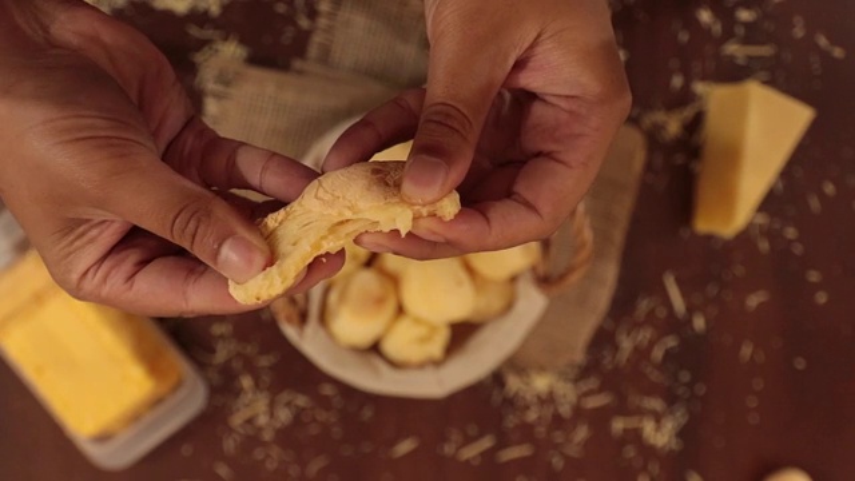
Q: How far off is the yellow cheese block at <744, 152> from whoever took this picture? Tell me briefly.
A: Approximately 896 mm.
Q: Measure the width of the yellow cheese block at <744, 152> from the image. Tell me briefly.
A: Just about 58 mm.
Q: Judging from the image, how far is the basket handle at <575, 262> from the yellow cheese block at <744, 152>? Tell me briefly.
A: roughly 180 mm
